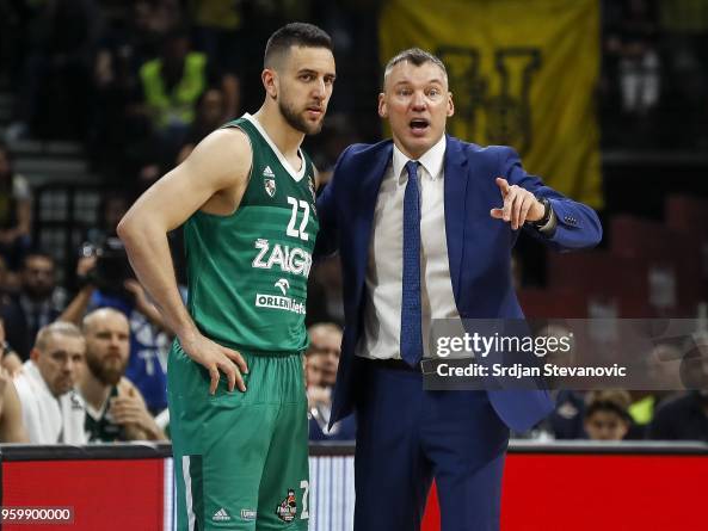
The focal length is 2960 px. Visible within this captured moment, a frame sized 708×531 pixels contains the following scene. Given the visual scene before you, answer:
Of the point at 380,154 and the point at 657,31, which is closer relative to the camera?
the point at 380,154

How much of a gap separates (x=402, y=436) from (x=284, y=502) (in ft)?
1.44

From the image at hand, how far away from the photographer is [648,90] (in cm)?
2729

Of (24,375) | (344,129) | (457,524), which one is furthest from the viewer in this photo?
(344,129)

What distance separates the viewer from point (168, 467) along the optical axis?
10688 mm

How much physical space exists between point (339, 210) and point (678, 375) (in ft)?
5.57

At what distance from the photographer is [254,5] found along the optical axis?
25735mm

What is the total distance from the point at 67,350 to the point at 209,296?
555cm

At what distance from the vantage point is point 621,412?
15.3 metres

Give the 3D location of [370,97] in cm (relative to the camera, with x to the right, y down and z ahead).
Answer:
(15, -147, 2595)

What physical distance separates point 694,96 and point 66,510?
1730 cm

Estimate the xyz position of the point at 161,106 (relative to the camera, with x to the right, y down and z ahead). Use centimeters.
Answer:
(-156, -129, 2413)

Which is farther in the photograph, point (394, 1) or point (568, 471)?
point (394, 1)

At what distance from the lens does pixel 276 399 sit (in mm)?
8953

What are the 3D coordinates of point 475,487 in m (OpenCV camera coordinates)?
(0.37, 0.68, 9.08)

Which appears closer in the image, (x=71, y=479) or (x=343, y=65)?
(x=71, y=479)

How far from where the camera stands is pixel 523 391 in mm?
9195

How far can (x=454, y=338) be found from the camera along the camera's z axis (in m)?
9.23

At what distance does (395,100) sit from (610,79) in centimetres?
1827

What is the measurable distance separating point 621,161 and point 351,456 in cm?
1632

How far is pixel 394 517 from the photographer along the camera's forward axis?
927 centimetres

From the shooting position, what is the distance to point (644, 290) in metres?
24.9

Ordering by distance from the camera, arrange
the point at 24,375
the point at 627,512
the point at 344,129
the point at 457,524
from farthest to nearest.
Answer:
the point at 344,129
the point at 24,375
the point at 627,512
the point at 457,524
